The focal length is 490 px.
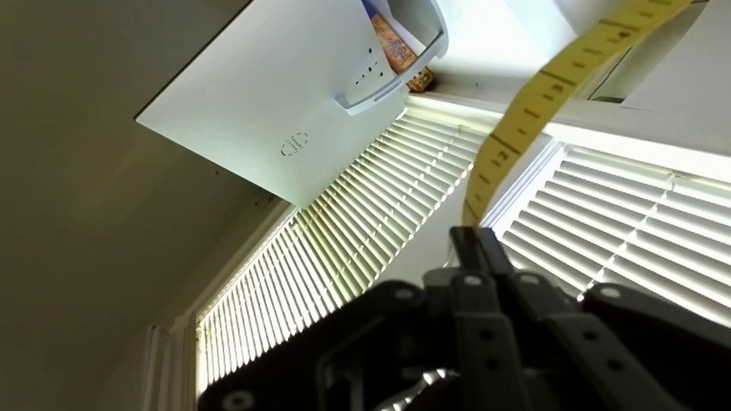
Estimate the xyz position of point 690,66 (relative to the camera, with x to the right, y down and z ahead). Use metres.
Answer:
(0.418, -0.179, 0.621)

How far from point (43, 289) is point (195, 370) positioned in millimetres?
724

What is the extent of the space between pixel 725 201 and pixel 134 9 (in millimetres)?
1541

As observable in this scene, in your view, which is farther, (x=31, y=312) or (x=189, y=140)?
(x=31, y=312)

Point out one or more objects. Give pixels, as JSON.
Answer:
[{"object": "yellow ribbon", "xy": [541, 99]}]

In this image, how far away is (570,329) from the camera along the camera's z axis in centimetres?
9.8

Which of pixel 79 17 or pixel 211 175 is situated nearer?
pixel 79 17

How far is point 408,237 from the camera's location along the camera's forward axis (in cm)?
89.2

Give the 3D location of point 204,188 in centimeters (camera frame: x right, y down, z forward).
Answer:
(-54.2, -5.8, 167.3)

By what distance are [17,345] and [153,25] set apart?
1.11 meters

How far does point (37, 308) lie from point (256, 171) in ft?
3.83

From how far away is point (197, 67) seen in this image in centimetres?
65.4

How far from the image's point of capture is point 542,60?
72.5 centimetres

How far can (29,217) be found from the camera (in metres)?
1.54

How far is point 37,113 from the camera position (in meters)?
1.47

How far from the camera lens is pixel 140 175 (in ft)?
5.26

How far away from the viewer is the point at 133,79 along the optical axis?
1.52 m

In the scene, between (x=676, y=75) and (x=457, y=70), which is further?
(x=457, y=70)
